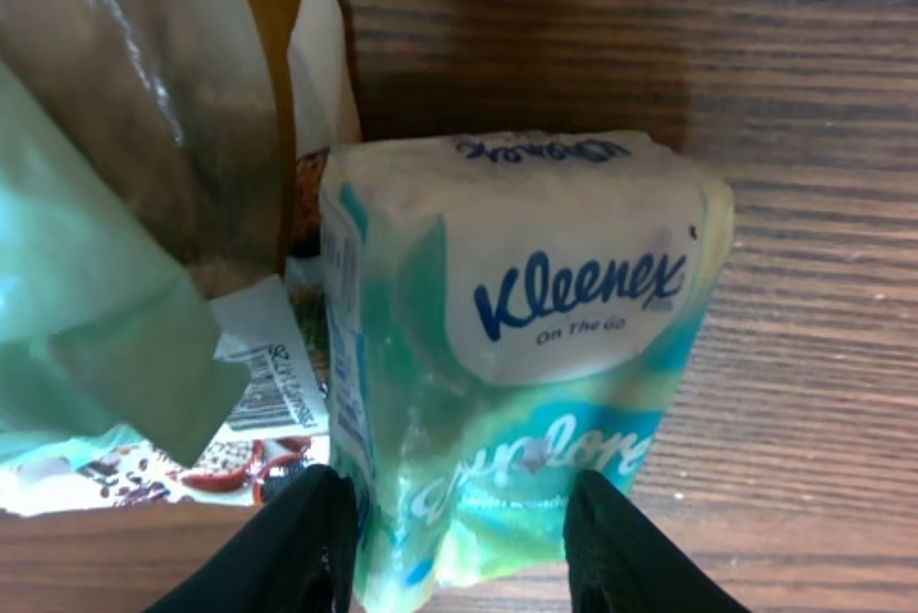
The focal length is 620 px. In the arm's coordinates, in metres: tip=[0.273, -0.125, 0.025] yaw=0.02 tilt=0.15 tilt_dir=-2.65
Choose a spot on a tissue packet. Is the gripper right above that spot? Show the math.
Tissue packet: pixel (523, 246)
Where the gripper would land: (447, 499)
Error right in the image ≈ 0.009 m
Error up in the image ≈ 0.047 m
Image right, in the arm's axes = (cos(yaw), sin(yaw)) = (cos(0.02), sin(0.02)) = (1.000, 0.020)
Image up, in the arm's axes = (-sin(yaw), cos(yaw)) = (-0.020, 1.000)
Move = error right × image right + error up × image up = 0.009 × (1.000, 0.020) + 0.047 × (-0.020, 1.000) = (0.008, 0.047) m
New position = tip + move = (0.273, -0.125) + (0.008, 0.047) = (0.281, -0.078) m
Distance to move = √(0.008² + 0.047²) = 0.048 m
Lined up (within 0.02 m)? 0.048 ≥ 0.02, so no
